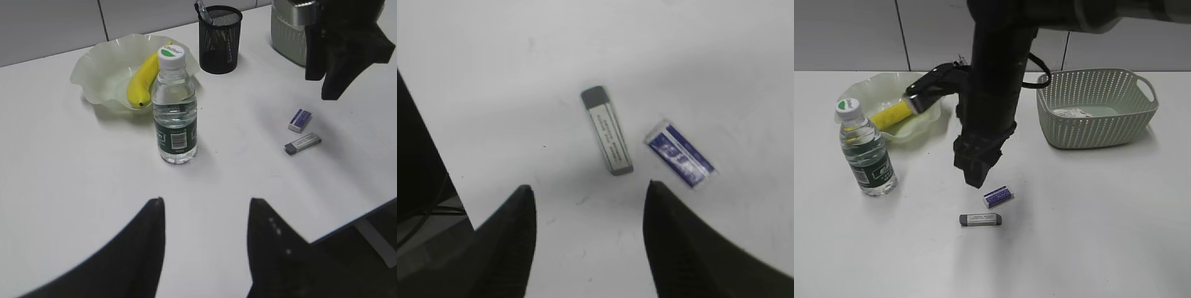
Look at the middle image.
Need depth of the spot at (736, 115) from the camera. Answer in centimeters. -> 21.2cm.
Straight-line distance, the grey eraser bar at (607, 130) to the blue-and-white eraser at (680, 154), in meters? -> 0.050m.
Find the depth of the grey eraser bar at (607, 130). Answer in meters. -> 0.215m.
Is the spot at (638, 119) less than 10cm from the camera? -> Nope.
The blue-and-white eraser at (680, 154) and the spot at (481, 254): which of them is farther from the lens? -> The blue-and-white eraser at (680, 154).
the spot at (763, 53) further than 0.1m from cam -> Yep.
